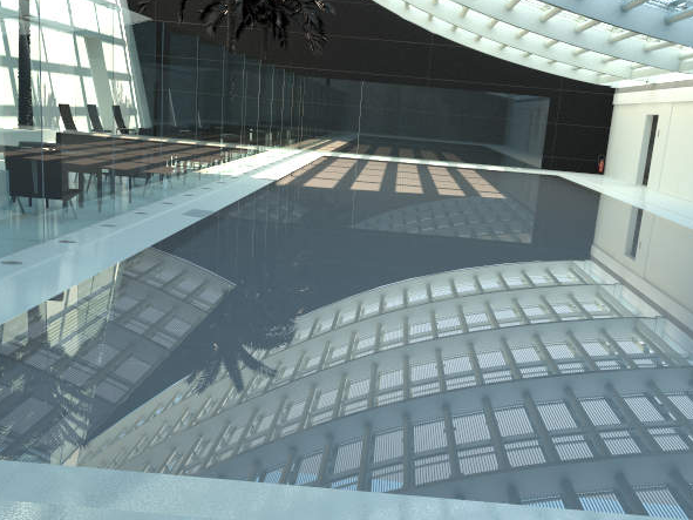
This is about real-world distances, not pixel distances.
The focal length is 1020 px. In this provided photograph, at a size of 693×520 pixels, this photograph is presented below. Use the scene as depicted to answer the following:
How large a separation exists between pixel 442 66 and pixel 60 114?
101 ft

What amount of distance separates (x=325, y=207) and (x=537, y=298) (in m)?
8.61

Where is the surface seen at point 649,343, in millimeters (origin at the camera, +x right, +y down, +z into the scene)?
(2591, 703, 8738)

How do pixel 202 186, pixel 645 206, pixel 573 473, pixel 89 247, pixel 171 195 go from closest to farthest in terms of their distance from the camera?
pixel 573 473, pixel 89 247, pixel 171 195, pixel 202 186, pixel 645 206

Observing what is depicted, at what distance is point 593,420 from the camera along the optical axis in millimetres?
6180

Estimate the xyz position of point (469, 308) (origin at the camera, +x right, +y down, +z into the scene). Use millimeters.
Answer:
(1165, 454, 9756)

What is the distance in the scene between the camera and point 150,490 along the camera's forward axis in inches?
176

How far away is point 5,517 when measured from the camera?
3975 millimetres

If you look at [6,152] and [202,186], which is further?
[202,186]

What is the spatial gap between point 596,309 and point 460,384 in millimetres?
3848

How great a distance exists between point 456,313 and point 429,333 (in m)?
1.05

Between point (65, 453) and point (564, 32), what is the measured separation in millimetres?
25752

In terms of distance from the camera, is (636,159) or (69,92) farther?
(636,159)

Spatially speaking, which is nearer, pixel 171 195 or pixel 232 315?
pixel 232 315

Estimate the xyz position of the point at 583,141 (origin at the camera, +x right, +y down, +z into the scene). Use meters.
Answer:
(9.27, -4.51, 41.49)

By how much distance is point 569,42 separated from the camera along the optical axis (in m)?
28.7

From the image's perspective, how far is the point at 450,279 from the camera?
11424 mm

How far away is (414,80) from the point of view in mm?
41561

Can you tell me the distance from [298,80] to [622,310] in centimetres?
2901

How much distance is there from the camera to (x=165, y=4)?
4168 cm

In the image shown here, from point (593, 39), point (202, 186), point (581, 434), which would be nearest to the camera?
point (581, 434)

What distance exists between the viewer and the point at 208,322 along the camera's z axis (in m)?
8.20

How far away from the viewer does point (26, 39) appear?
35.5 ft
